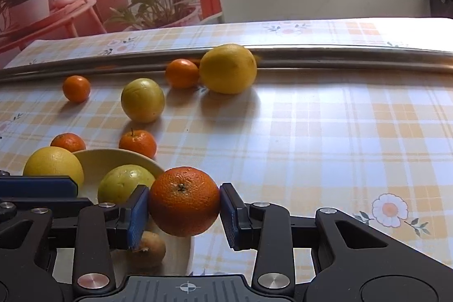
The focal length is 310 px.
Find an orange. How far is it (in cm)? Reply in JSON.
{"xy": [183, 199], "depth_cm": 13.0}
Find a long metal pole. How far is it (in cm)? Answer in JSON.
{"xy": [321, 56], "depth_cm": 32.2}
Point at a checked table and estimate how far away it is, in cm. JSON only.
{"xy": [341, 128], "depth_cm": 26.1}
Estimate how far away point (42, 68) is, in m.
0.470
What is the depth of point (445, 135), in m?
0.214
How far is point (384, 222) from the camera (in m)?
0.182
